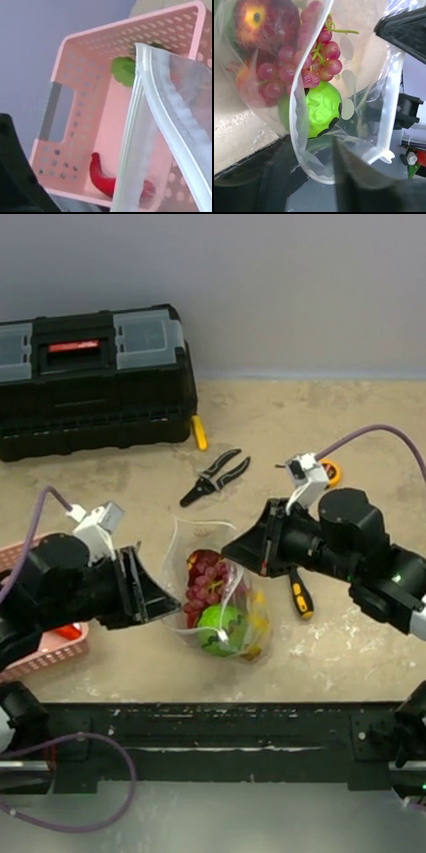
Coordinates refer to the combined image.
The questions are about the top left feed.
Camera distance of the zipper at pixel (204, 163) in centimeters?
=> 13.3 cm
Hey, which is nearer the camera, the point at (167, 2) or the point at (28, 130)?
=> the point at (167, 2)
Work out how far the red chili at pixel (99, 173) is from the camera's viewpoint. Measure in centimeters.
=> 65.8 cm
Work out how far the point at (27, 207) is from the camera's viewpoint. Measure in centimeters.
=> 25.1 cm
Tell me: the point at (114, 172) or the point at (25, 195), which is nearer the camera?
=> the point at (25, 195)
